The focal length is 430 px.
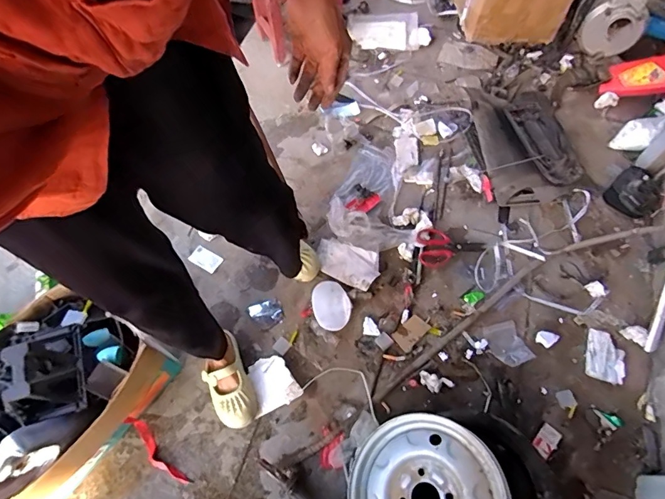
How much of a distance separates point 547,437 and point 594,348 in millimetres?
262

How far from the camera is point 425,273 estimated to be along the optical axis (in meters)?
1.20

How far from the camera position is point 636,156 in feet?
4.32

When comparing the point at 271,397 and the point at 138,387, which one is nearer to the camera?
the point at 138,387

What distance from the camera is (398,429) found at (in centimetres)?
92.6

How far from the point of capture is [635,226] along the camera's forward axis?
1225mm

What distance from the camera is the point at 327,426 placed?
1.02 meters

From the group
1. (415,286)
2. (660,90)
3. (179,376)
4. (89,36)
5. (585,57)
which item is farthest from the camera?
(585,57)

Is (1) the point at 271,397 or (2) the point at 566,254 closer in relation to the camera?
(1) the point at 271,397

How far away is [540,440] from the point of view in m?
1.00

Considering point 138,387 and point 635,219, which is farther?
point 635,219

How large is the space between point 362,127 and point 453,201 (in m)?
0.40

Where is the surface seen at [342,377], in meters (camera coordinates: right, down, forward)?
(0.025, 0.327, 1.083)

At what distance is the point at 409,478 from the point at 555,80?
55.19 inches

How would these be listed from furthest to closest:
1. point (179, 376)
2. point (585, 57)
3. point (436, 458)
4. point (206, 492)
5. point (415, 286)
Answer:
point (585, 57) → point (415, 286) → point (179, 376) → point (206, 492) → point (436, 458)

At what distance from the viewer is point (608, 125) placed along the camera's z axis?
4.612 ft

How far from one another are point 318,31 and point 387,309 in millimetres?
802

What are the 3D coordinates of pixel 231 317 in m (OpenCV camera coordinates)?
(-0.273, 0.184, 1.156)

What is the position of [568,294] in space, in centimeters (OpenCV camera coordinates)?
(64.7, 12.2, 115.7)

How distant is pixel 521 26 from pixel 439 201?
25.24 inches

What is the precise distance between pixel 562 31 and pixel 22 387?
73.14 inches

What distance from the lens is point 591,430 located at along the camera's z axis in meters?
1.00

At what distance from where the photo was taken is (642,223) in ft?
3.99
